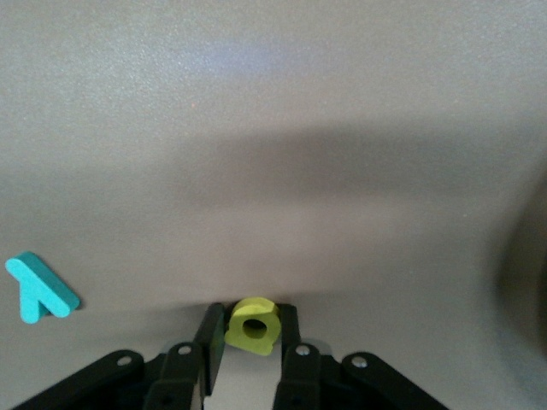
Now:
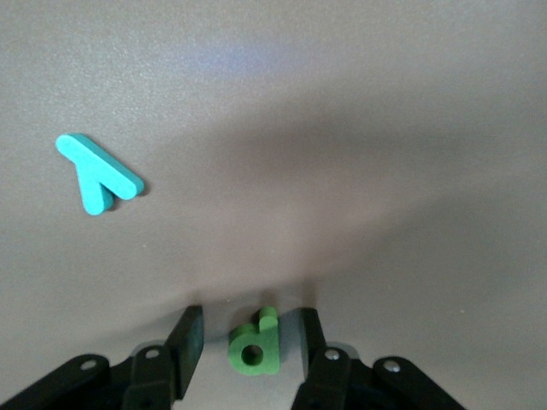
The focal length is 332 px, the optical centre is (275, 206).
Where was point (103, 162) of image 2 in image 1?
[44, 286]
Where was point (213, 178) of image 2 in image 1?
[140, 309]
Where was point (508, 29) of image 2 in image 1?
[405, 247]
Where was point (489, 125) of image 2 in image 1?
[379, 314]
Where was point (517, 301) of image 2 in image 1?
out of view
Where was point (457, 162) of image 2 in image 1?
[349, 336]
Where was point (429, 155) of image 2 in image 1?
[326, 326]
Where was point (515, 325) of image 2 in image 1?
out of view
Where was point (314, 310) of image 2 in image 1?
on the gripper
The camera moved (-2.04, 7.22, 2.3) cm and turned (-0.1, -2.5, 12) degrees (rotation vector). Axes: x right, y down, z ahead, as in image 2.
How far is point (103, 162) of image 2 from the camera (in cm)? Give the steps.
Same point in image 1: (44, 286)
Lens distortion: small
With the camera's turn undone = (44, 286) rotated by (0.1, 2.5, -12) degrees = (86, 327)
Shift in y = 327 - 162 = 165 px
Pixels from centre = 327 - 206 = 121 px
Depth = (focal length × move down - pixels from centre × move ahead) / shift = (332 × 7.22 - 121 × 2.3) / 165 = (2397.04 - 278.3) / 165 = 2118.74 / 165 = 12.8 cm
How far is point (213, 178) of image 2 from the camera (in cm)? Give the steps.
Same point in image 1: (140, 309)
Lens distortion: small
With the camera's turn undone = (140, 309) rotated by (0.1, 2.5, -12) degrees = (180, 331)
Shift in y = 331 - 178 = 153 px
Pixels from centre = 331 - 206 = 125 px
Depth = (focal length × move down - pixels from centre × move ahead) / shift = (332 × 7.22 - 125 × 2.3) / 153 = (2397.04 - 287.5) / 153 = 2109.54 / 153 = 13.8 cm
